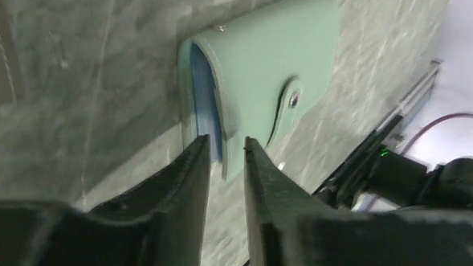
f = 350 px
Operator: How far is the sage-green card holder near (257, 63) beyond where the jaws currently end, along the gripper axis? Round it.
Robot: 0.03m
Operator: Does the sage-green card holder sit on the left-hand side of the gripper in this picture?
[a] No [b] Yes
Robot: a
